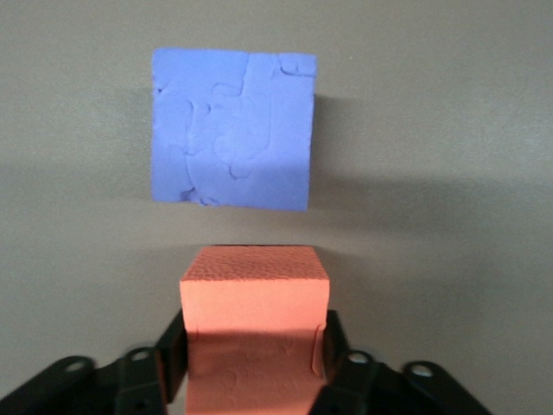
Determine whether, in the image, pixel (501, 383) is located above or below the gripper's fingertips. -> below
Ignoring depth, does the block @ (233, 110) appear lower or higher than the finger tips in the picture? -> higher
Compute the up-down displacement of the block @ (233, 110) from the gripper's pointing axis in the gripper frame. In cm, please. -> 10.3 cm up
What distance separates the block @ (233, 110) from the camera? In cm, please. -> 12.6 cm
